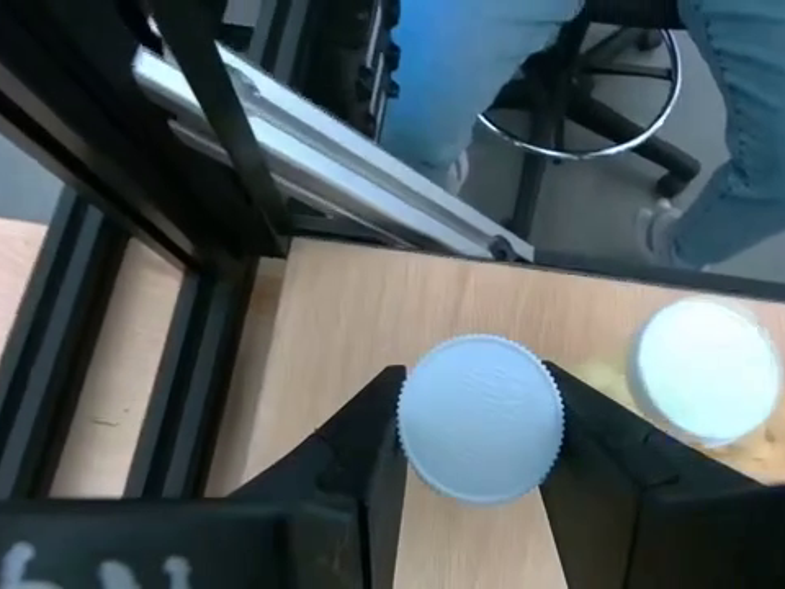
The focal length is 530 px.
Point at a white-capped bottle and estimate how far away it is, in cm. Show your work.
Pixel: (481, 416)
Edge pixels: (480, 334), (480, 503)
Size in the image = 503 - 334 = 169 px
True size: about 2.6 cm
Depth = focal length * true size / size in the image = 530 * 2.6 / 169 = 8.2 cm
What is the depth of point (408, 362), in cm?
15.6
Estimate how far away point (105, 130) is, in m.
0.112
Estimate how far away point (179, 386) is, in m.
0.172
